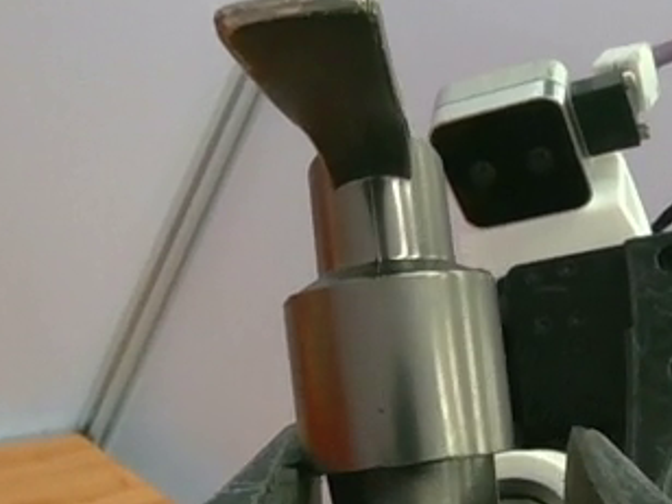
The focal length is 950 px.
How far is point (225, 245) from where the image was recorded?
39.24 inches

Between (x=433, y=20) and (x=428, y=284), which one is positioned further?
(x=433, y=20)

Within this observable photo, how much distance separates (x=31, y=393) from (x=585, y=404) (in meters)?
0.78

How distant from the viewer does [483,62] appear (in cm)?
89.3

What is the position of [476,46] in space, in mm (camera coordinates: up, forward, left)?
(192, 897, -135)

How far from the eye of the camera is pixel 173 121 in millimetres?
941

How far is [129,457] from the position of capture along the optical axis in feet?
3.38

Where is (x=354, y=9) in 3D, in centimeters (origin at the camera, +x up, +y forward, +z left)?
(2.8, 11.5, -0.3)

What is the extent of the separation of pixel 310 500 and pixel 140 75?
0.79m

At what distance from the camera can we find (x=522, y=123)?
272 mm

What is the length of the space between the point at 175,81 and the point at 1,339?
28.3cm

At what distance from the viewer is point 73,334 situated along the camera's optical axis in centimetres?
95.6

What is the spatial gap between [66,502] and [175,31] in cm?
42.9

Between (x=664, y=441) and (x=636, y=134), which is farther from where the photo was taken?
(x=636, y=134)

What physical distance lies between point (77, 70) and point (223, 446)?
1.294 ft

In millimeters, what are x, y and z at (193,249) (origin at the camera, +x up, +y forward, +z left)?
(0, 1013, 145)

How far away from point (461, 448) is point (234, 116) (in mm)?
888

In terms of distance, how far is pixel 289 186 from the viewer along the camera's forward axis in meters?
0.97

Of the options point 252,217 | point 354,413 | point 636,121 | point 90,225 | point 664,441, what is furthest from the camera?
point 252,217

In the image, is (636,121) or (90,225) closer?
(636,121)

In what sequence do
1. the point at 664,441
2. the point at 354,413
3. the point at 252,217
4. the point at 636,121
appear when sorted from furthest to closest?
the point at 252,217
the point at 636,121
the point at 664,441
the point at 354,413

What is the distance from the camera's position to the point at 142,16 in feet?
2.79

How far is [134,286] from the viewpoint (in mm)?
1003
